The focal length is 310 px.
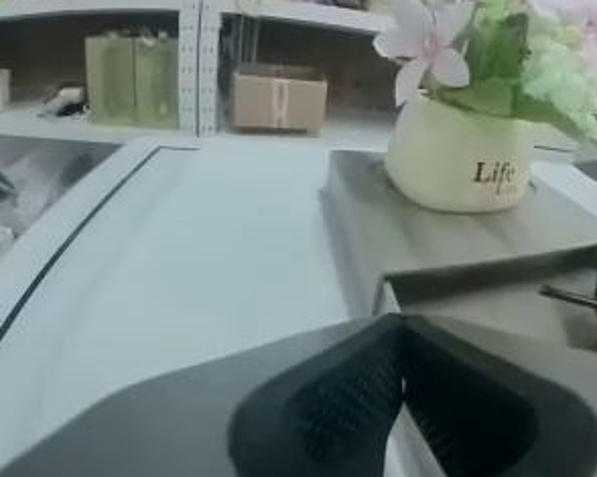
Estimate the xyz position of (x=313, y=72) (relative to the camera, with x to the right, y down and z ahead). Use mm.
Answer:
(31, -605, 1028)

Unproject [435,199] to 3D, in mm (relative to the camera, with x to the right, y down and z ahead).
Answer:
(96, -25, 202)

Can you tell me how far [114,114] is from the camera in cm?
96.8

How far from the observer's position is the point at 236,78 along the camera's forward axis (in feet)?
2.746

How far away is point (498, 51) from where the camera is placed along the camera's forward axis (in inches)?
4.96

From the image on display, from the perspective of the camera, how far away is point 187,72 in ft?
2.779

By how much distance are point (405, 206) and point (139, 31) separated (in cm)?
108.4

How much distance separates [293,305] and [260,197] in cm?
14.3

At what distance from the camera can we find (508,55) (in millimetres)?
124

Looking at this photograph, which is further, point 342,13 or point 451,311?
point 342,13

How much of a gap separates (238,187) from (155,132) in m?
0.803

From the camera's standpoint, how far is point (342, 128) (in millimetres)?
1104

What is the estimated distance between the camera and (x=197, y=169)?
36.3cm

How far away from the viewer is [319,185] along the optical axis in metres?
0.345

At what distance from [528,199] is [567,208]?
0.145 feet

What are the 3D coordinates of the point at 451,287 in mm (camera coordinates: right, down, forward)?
(107, 39, 203)

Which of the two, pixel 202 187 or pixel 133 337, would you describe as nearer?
pixel 133 337

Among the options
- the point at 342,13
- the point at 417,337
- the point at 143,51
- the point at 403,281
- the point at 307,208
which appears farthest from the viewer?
the point at 143,51

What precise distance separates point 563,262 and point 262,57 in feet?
4.877

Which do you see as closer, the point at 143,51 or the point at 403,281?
the point at 403,281

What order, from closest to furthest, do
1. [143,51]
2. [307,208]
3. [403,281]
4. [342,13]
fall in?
[403,281] < [307,208] < [342,13] < [143,51]

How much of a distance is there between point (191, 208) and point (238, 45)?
1298 millimetres

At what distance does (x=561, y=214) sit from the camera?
0.683 feet
